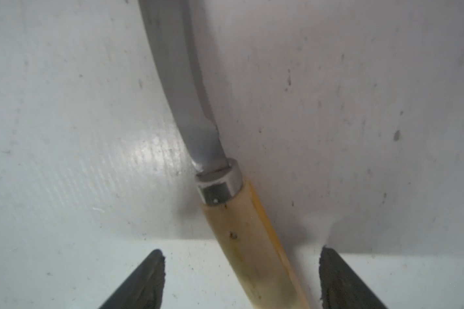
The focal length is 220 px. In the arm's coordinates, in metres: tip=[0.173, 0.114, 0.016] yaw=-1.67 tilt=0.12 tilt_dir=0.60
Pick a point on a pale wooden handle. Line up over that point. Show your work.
Pale wooden handle: pixel (243, 228)
Where the gripper would land: (229, 258)
Error right in the image ≈ 0.006 m
Error up in the image ≈ 0.025 m
Image right, in the arm's axes = (cos(yaw), sin(yaw)) = (cos(-1.67), sin(-1.67)) = (-0.099, -0.995)
Image up, in the arm's axes = (-sin(yaw), cos(yaw)) = (0.995, -0.099)
Move = error right × image right + error up × image up = 0.006 × (-0.099, -0.995) + 0.025 × (0.995, -0.099) = (0.024, -0.008) m
New position = tip + move = (0.173, 0.114) + (0.024, -0.008) = (0.197, 0.106) m
Length of the move = √(0.024² + (-0.008)²) = 0.025 m
Lined up before moving (within 0.02 m)? 0.025 ≥ 0.02, so no
